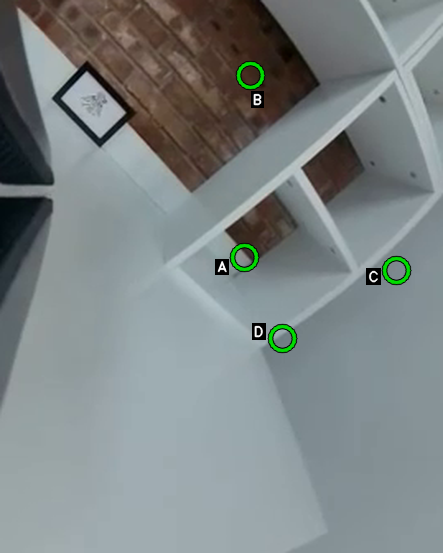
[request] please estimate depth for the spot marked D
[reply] Its depth is about 22.6 inches.
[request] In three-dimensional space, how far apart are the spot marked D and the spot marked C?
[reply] approx 11.5 inches
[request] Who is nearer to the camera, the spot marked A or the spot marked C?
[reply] Going with the spot marked C.
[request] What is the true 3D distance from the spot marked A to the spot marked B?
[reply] The distance is about 19.4 inches.
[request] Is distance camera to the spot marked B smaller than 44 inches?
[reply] Yes.
